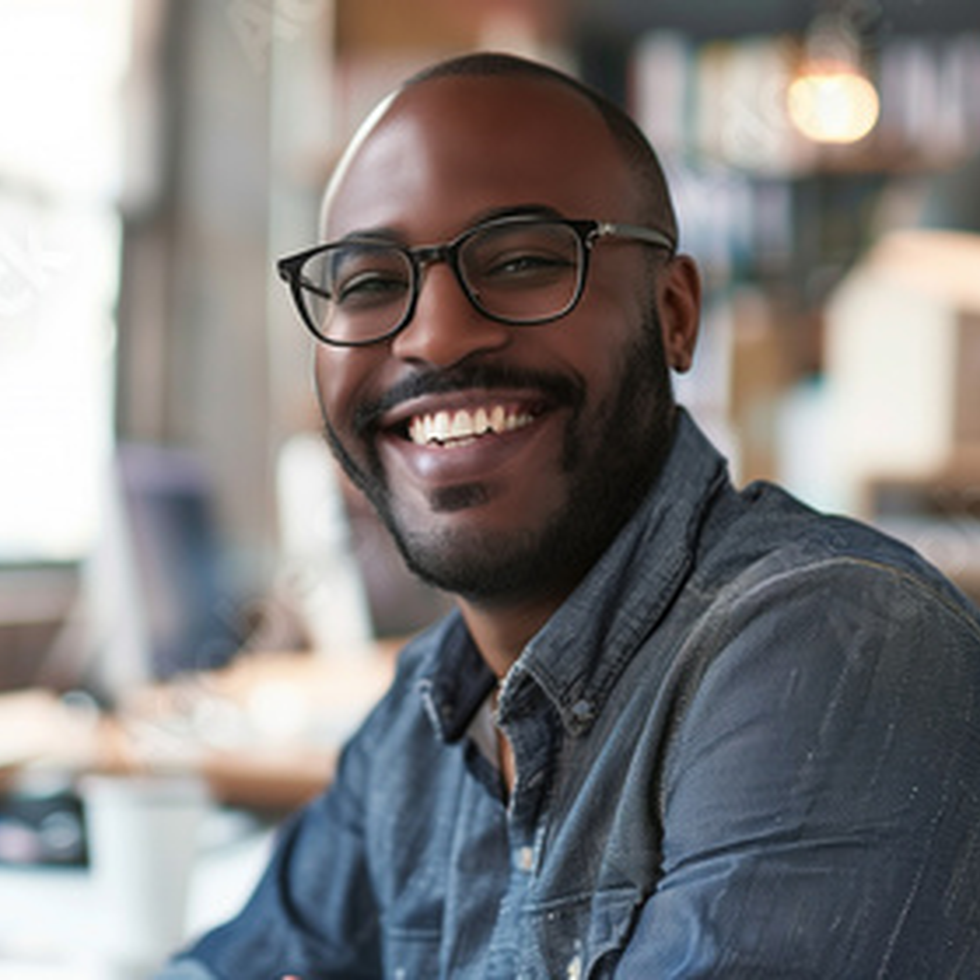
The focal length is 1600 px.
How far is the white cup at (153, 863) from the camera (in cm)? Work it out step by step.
Edge pixels: (145, 775), (143, 975)
Real span ≈ 17.5 cm
Apparent span = √((145 − 143)² + (975 − 775)²) = 200 px
Distance = focal length × real span / apparent span = 1600 × 17.5 / 200 = 140.0 cm
